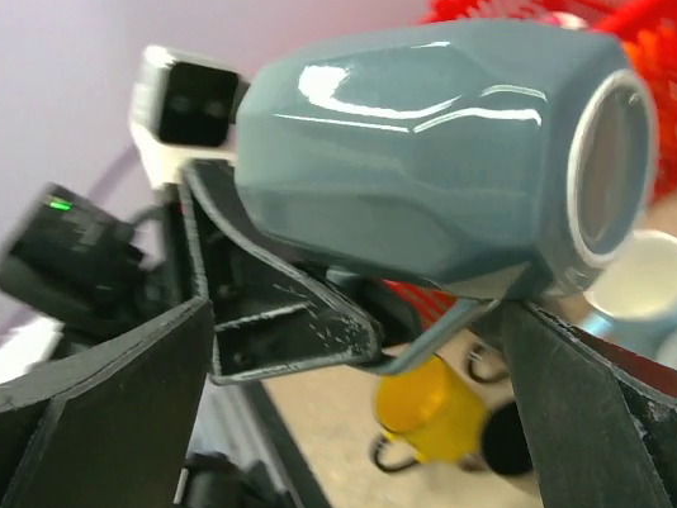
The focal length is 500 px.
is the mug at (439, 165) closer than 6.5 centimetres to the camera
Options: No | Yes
No
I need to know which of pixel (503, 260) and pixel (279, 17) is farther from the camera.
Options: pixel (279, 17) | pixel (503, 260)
pixel (279, 17)
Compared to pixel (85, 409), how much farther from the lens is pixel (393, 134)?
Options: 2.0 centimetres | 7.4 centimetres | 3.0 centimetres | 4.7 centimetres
3.0 centimetres
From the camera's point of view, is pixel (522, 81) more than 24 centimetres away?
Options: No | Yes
No
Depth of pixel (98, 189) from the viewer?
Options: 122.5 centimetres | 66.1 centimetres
66.1 centimetres
